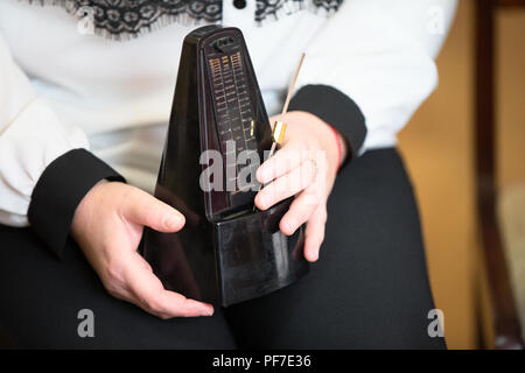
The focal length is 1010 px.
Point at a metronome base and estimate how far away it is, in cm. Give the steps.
Pixel: (229, 257)
Edge pixels: (149, 262), (302, 251)
Apparent span = √((302 - 149)² + (262 - 251)²) = 153 px
True span ≈ 11.8 cm
Distance = focal length × true span / apparent span = 1010 × 11.8 / 153 = 77.9 cm
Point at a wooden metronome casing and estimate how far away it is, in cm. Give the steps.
Pixel: (219, 217)
Edge pixels: (208, 26), (226, 305)
Apparent span = √((226 - 208)² + (305 - 26)²) = 280 px
True span ≈ 21.2 cm
Distance = focal length × true span / apparent span = 1010 × 21.2 / 280 = 76.5 cm
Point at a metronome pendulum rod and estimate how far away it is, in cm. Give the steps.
Pixel: (280, 122)
Edge pixels: (253, 210), (302, 53)
Apparent span = √((302 - 253)² + (210 - 53)²) = 164 px
True span ≈ 12.5 cm
Distance = focal length × true span / apparent span = 1010 × 12.5 / 164 = 77.0 cm
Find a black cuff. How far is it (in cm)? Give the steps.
Pixel: (64, 194)
Edge pixels: (39, 234), (90, 153)
Apparent span = √((90 - 39)² + (234 - 153)²) = 96 px
True span ≈ 7.9 cm
Distance = focal length × true span / apparent span = 1010 × 7.9 / 96 = 83.1 cm
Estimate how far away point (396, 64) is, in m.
0.93
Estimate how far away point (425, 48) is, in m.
0.96
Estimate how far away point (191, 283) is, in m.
0.79
